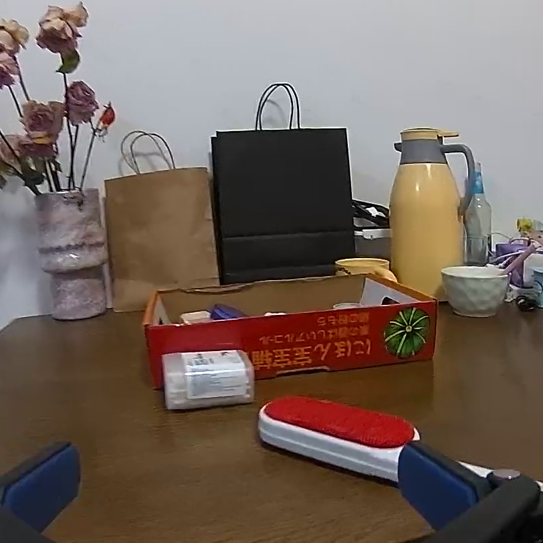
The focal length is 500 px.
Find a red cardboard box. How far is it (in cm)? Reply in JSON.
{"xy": [394, 327], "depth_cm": 53.3}
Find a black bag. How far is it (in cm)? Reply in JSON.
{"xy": [282, 185], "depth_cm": 89.3}
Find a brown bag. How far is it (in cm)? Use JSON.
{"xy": [160, 221], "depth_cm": 92.5}
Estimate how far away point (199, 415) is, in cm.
45.6
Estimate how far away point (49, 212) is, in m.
0.837
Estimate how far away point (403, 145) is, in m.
0.830
